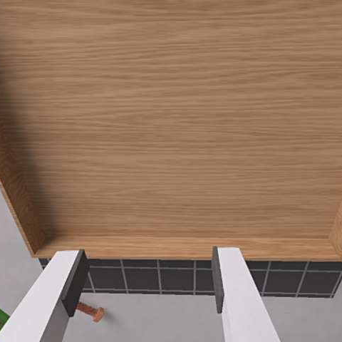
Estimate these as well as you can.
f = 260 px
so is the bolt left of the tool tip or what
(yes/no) Yes
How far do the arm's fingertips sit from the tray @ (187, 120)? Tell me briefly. Around 13.8 cm to the tray.
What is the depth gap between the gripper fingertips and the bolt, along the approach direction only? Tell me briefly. It's 12.8 cm.
